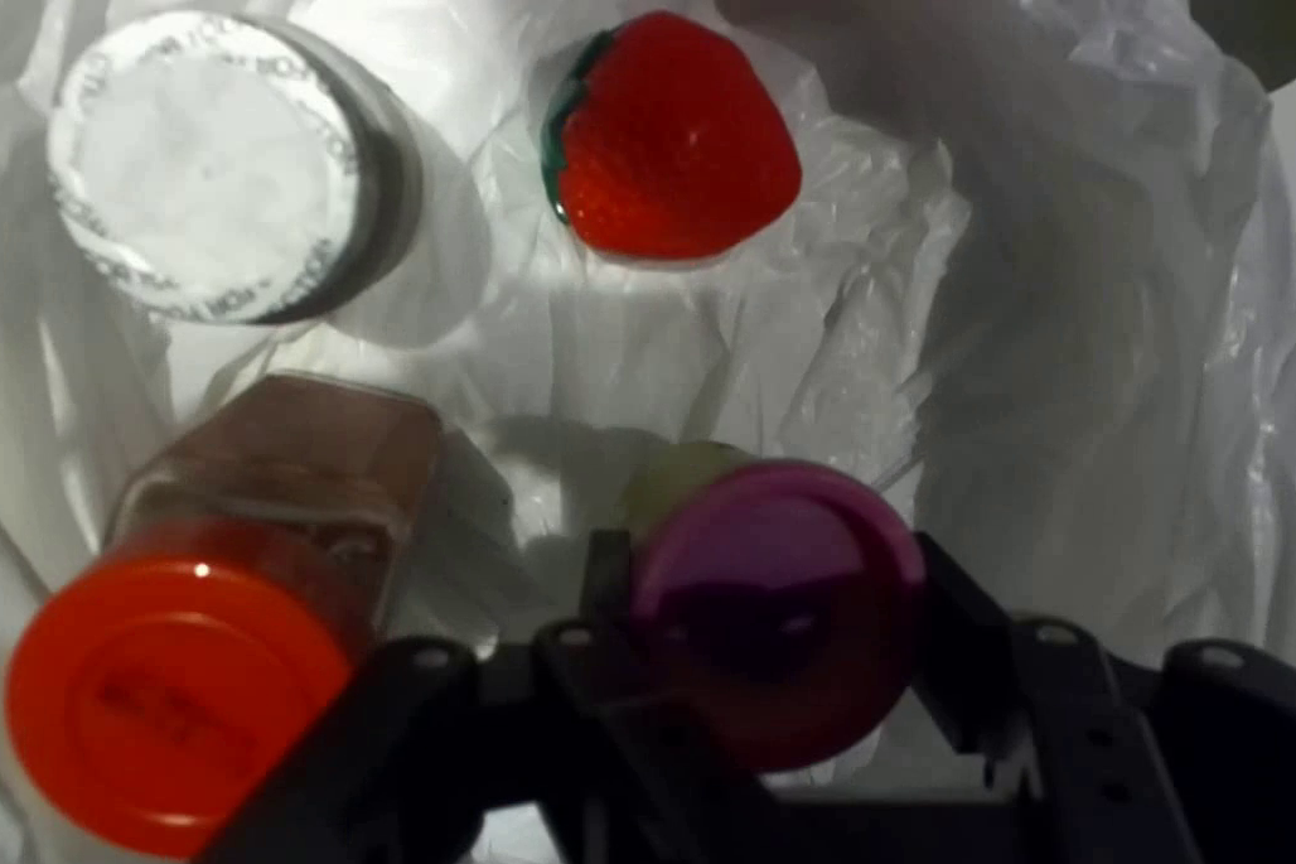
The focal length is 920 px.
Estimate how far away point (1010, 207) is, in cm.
20.3
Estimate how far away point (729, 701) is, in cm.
15.2
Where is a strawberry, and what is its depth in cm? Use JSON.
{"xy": [670, 139], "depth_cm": 16.4}
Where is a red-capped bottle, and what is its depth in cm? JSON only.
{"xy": [206, 637], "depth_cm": 11.0}
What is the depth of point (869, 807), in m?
0.095
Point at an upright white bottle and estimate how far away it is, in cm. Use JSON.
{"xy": [212, 175], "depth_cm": 11.7}
